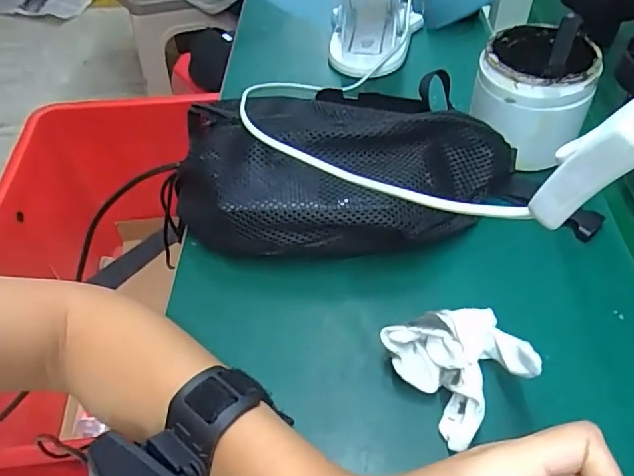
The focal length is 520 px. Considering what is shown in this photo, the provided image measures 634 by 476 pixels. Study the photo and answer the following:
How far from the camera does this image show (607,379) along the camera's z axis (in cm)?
35.8

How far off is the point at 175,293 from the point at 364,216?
147 mm

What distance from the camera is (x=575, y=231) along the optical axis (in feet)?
1.304

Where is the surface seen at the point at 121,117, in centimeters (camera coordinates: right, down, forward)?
(-30.0, -18.6, 82.1)

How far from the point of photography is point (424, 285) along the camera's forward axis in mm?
382

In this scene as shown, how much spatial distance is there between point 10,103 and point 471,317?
1.702 meters

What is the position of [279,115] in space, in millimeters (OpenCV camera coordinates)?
(-28, -93, 398)

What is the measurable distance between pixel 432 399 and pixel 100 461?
0.187 meters

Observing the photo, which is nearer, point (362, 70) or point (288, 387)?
point (288, 387)

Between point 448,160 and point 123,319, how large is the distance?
26.0cm

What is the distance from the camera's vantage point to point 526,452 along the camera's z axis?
0.203 metres

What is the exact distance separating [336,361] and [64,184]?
64.4 centimetres

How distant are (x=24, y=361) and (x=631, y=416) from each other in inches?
15.05

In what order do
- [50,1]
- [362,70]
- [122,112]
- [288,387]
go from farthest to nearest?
[50,1] > [122,112] > [362,70] > [288,387]

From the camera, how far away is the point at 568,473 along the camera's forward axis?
0.207 m

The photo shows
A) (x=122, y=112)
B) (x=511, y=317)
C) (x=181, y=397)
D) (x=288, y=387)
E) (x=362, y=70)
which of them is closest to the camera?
(x=181, y=397)

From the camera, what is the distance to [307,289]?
0.384 meters

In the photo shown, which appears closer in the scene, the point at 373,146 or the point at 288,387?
the point at 288,387

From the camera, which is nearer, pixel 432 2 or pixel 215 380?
pixel 215 380

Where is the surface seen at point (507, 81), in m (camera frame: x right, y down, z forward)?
(0.145, -0.119, 0.393)

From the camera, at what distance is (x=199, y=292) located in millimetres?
382

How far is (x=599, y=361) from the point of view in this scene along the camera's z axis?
1.190ft

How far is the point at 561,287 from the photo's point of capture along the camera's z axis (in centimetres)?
37.7
